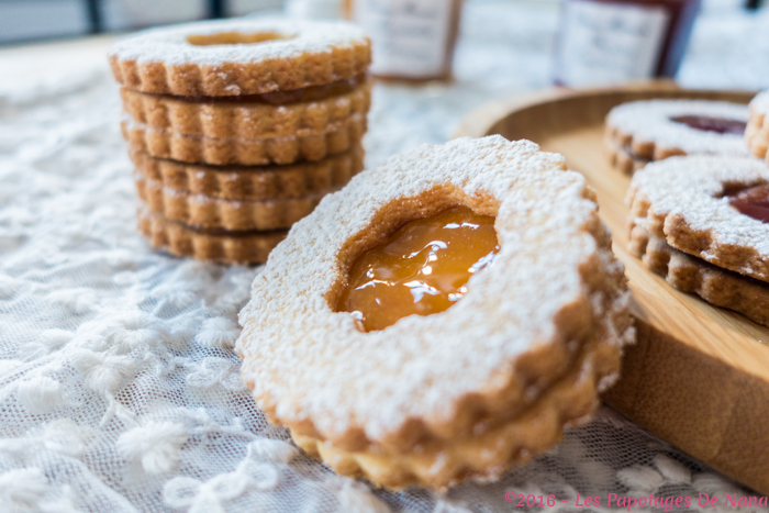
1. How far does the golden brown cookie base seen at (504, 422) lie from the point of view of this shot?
The range from the camera to the golden brown cookie base seen at (504, 422) is 124 millimeters.
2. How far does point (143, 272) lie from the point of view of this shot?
The range from the camera to point (143, 272) is 201 millimeters.
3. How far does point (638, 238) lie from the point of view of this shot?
The range from the camera to point (638, 238) is 178 millimeters.
